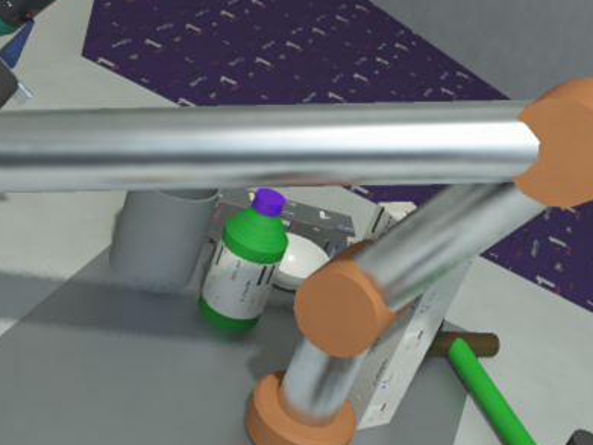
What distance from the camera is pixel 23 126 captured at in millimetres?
593

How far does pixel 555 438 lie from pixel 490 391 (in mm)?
87

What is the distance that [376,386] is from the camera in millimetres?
830

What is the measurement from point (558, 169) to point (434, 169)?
80 mm

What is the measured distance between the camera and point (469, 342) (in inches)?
39.50

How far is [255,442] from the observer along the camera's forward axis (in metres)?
0.790

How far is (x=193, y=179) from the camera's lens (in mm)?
603

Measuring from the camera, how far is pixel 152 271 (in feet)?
3.006

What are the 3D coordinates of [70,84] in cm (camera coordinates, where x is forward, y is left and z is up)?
(126.2, 31.2, 19.0)

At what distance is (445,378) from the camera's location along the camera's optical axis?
3.188 feet

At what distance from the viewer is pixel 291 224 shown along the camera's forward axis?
107.2 centimetres

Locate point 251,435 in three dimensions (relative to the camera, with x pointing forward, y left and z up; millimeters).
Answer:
(795, 40, -185)

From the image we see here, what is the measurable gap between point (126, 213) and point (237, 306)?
0.470 feet

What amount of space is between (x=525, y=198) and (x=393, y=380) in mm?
271

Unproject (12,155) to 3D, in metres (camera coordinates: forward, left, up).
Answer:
(0.589, 0.183, 0.043)

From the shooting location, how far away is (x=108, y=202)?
104.3cm
